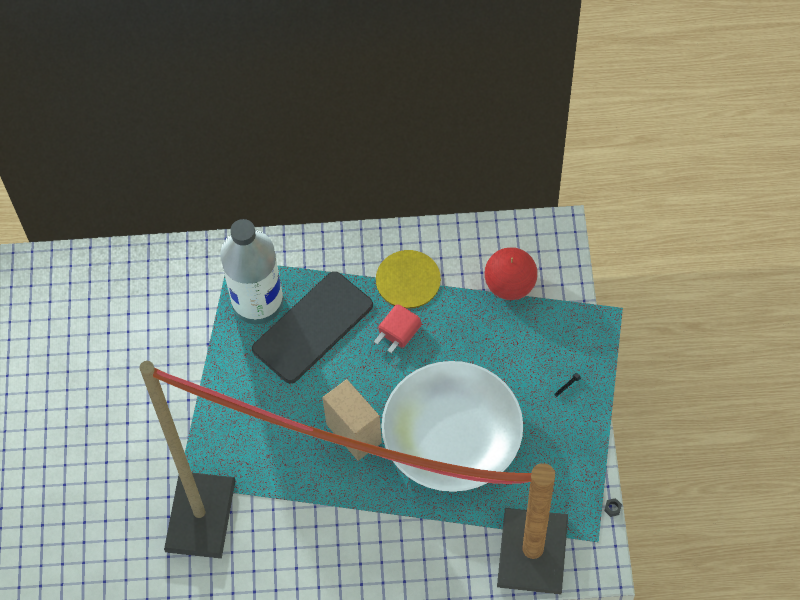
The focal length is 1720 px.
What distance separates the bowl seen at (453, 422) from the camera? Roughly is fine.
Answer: Depth: 2.2 meters.
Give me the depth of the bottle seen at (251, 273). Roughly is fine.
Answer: Estimated at 2.1 meters.
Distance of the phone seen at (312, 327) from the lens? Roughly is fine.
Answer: The phone seen at (312, 327) sits about 2.2 meters away.
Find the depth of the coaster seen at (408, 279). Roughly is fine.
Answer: I'd estimate 2.3 meters.
